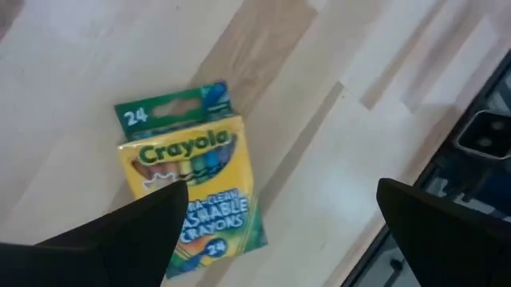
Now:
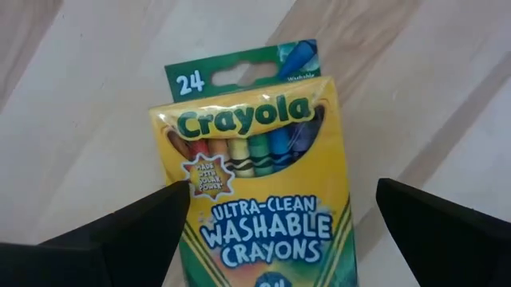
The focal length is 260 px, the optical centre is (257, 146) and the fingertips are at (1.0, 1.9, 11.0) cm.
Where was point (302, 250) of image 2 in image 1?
[232, 222]
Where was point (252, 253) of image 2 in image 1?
[200, 232]
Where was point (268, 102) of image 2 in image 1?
[202, 134]
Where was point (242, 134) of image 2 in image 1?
[186, 157]
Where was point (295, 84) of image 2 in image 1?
[219, 122]
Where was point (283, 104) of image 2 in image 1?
[212, 135]
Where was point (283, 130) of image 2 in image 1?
[213, 150]
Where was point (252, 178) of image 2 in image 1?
[195, 185]
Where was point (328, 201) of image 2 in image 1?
[244, 189]
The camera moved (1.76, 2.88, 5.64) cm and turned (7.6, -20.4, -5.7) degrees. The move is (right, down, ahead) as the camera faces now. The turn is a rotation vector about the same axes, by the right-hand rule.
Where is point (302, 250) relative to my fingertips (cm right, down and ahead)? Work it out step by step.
Same point in image 1: (232, 222)
Lens distortion: small, but the point shifts too little to triangulate reliably
Depth: about 10.0 cm
Right of the camera = (x - centre x) * depth / focal length = (302 - 257) * 10.0 / 260 = 1.7 cm
Down from the camera = (y - centre y) * depth / focal length = (250 - 146) * 10.0 / 260 = 4.0 cm
From the fingertips = (right, down, depth) - fingertips = (1.7, 4.0, 10.0) - (1.0, 1.9, 11.0) = (0.7, 2.1, -1.0) cm
Between the fingers? maybe
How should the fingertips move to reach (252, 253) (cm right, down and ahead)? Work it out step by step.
Same point in image 1: (200, 232)
Lens distortion: small
Without the rotation = (200, 232) rotated by (-7.6, 20.4, 5.7) degrees = (283, 269)
Shift in x = 283 - 252 = 31 px
Pixels from centre = 283 - 257 = 26 px
Depth = (focal length * move right - pixels from centre * move ahead) / shift = (260 * 1.76 - 26 * 5.64) / 31 = (457.6 - 146.64) / 31 = 310.96 / 31 = 10.0 cm
Right of the camera = (x - centre x) * depth / focal length = (252 - 257) * 10.0 / 260 = -0.2 cm
Down from the camera = (y - centre y) * depth / focal length = (253 - 146) * 10.0 / 260 = 4.1 cm
From the fingertips = (right, down, depth) - fingertips = (-0.2, 4.1, 10.0) - (1.0, 1.9, 11.0) = (-1.2, 2.2, -1.0) cm
Between the fingers? no
